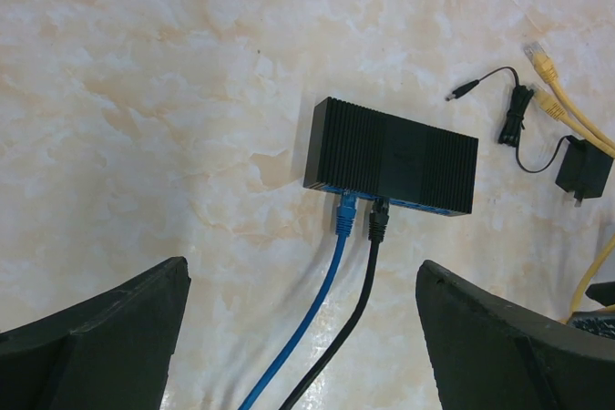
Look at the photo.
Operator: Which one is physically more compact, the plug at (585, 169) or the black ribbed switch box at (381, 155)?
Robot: plug
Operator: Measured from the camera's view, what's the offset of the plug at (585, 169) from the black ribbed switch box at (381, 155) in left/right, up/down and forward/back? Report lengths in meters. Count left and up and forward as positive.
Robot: (-0.212, -0.001, +0.073)
